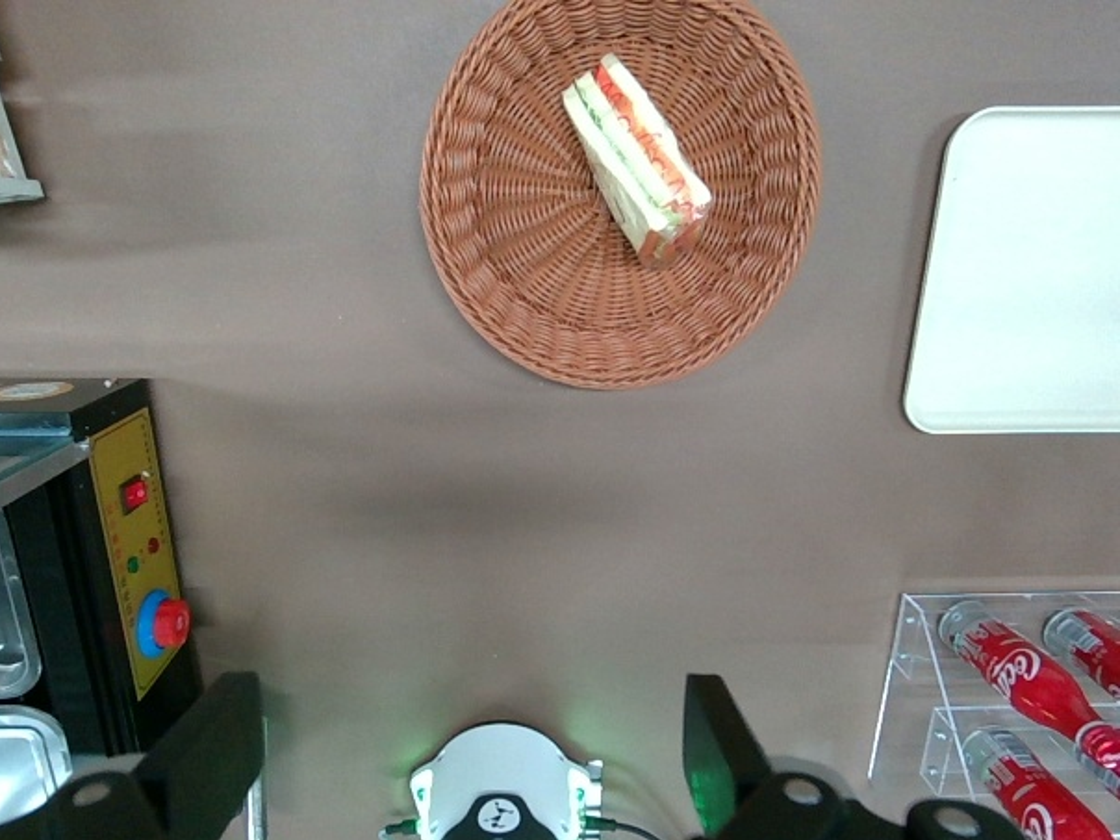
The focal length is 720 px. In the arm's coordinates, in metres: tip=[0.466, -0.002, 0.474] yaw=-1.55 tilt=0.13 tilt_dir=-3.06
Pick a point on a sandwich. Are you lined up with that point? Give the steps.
Sandwich: at (636, 152)
Going straight down, the gripper lands at: (509, 351)
Offset right in the image ≈ 0.089 m
Offset up in the image ≈ 0.149 m
Image right, in the arm's axes = (cos(yaw), sin(yaw)) = (cos(-1.55), sin(-1.55)) = (0.021, -1.000)
Image up, in the arm's axes = (-sin(yaw), cos(yaw)) = (1.000, 0.021)
Move = offset right * image right + offset up * image up = 0.089 * (0.021, -1.000) + 0.149 * (1.000, 0.021) = (0.151, -0.086) m
Target = tip + move = (0.466, -0.002) + (0.151, -0.086) = (0.617, -0.088) m
Distance to move = sqrt(0.151^2 + (-0.086)^2) = 0.174 m
Lined up (within 0.02 m)? 0.174 >= 0.02, so no
